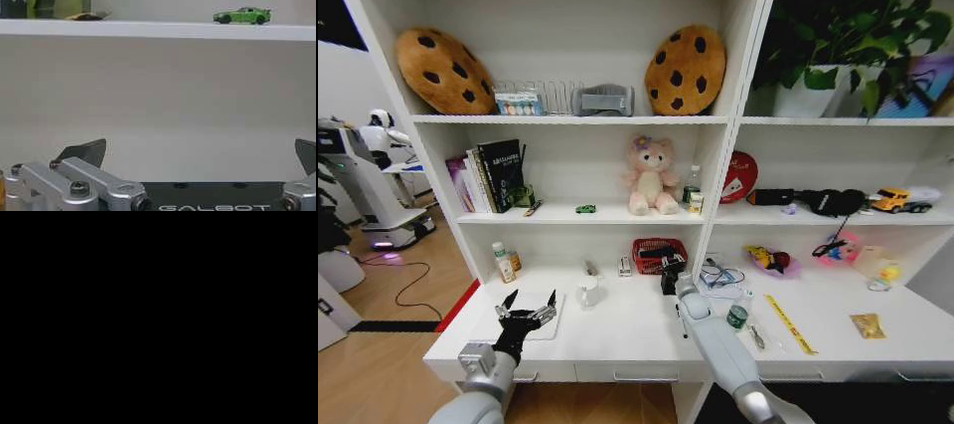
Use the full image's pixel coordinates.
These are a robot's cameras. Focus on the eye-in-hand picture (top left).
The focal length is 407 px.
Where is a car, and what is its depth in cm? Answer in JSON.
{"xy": [241, 16], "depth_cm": 57.3}
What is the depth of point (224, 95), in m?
0.770
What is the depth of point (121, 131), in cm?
77.2
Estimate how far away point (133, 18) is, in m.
0.751
